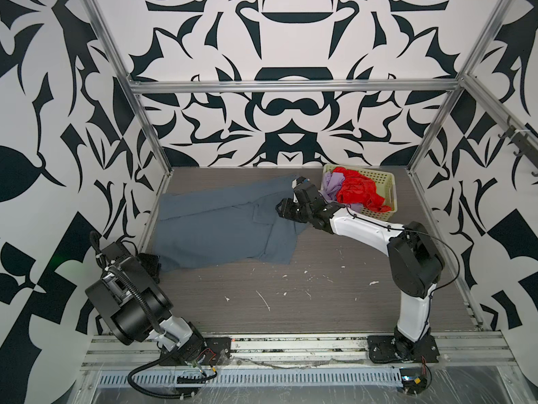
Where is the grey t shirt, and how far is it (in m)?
(241, 219), 1.051 m
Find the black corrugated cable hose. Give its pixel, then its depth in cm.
(159, 328), 50.8 cm
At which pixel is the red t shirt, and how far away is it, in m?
(356, 188), 1.003 m
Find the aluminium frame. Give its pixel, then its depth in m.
(116, 350), 0.770 m
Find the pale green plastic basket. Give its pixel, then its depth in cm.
(385, 182), 114.0 cm
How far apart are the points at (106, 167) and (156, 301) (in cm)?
59.6
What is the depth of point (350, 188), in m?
0.996
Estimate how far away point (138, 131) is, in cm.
106.3
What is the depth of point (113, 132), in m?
0.908
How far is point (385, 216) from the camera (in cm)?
101.3
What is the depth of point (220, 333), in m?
0.790
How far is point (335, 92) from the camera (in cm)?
100.1
